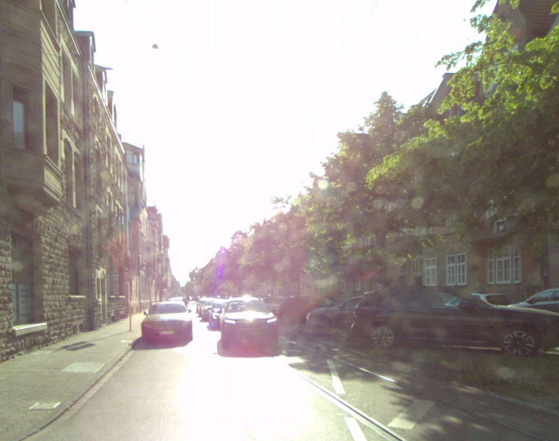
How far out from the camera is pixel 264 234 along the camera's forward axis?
2415 cm

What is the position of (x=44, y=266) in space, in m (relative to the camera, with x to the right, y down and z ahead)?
(-7.09, 1.30, 11.27)

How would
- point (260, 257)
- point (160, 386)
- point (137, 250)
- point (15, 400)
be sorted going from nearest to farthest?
point (15, 400) → point (160, 386) → point (260, 257) → point (137, 250)

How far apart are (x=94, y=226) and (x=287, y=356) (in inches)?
465

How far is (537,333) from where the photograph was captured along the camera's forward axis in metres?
9.20

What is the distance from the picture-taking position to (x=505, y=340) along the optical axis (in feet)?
31.3

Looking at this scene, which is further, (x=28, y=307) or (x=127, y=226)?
(x=127, y=226)

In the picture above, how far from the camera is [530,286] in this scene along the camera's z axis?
22.7 meters

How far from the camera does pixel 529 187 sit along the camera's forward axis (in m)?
7.57

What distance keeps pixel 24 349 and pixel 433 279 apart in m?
28.3

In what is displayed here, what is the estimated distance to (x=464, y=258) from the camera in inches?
1170

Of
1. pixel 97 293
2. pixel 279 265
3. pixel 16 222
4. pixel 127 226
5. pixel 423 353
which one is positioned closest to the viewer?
pixel 16 222

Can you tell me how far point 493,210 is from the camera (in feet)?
23.4

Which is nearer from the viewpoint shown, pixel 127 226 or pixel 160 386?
pixel 160 386

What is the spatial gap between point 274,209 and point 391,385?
55.9ft

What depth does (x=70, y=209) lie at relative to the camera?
47.6 ft

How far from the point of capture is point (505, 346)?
9.46m

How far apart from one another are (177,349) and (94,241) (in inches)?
317

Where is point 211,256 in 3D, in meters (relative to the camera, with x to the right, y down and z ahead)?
(-9.83, 5.05, 56.47)

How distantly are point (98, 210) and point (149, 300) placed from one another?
99.3ft

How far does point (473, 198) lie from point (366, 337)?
5.41 m

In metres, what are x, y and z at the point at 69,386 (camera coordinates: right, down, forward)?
(-4.01, 3.11, 6.81)

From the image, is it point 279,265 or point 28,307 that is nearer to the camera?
point 28,307
